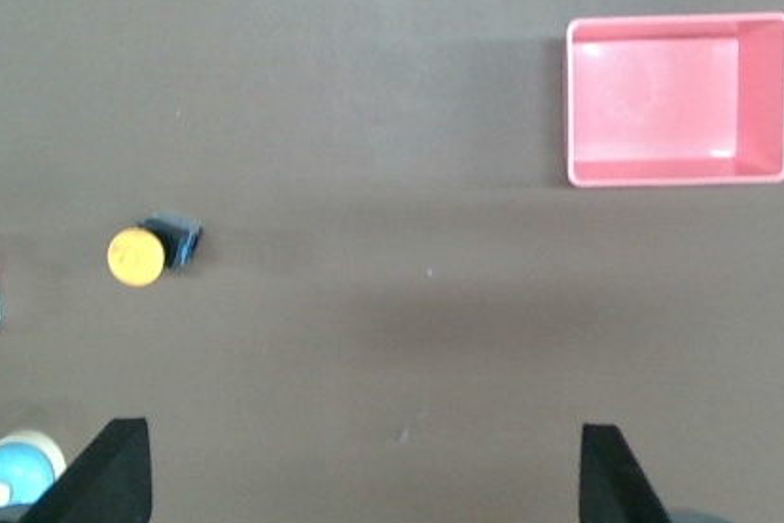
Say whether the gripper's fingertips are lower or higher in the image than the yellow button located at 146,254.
lower
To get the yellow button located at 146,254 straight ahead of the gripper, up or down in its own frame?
down
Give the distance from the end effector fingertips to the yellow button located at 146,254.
14.7 in
